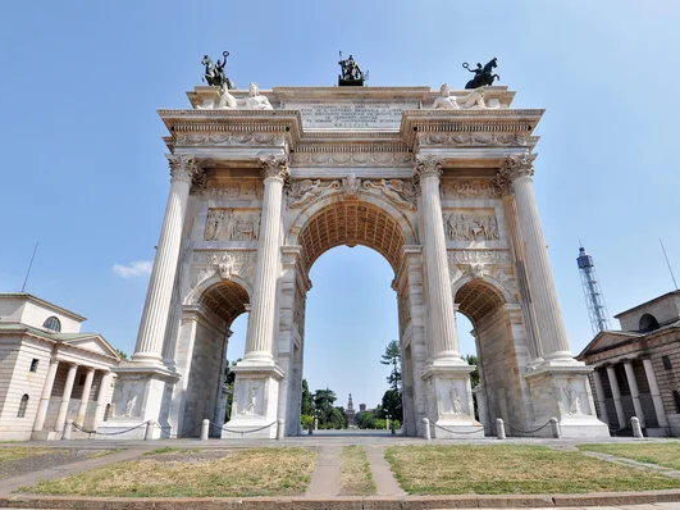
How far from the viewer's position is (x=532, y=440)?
48.0 feet

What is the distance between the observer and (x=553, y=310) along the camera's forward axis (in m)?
18.8

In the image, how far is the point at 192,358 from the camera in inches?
815

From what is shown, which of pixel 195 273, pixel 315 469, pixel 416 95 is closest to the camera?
pixel 315 469

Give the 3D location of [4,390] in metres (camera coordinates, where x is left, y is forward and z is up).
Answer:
(26.97, 32.62, -10.85)

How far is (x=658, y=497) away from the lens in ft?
18.6

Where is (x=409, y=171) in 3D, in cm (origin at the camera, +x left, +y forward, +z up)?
(-431, 2401, 522)

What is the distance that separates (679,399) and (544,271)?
75.5 feet

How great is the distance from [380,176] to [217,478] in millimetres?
19506

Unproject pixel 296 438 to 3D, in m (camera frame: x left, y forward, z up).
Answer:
(1.83, 16.69, -7.79)

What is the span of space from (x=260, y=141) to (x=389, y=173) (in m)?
7.96

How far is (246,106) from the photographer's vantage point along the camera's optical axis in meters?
24.2

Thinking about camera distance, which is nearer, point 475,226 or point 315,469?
point 315,469

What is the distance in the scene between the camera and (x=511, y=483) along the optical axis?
6.54 m

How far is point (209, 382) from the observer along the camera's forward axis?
23.2 meters

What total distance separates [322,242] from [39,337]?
27622mm

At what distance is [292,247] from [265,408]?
8.76m

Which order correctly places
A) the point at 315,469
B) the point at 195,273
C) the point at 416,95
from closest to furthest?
the point at 315,469 → the point at 195,273 → the point at 416,95

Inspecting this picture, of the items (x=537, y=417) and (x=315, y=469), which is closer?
(x=315, y=469)

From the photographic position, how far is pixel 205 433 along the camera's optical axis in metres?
15.6

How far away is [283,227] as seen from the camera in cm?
2295

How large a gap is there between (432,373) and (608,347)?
103ft

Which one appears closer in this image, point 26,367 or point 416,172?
point 416,172
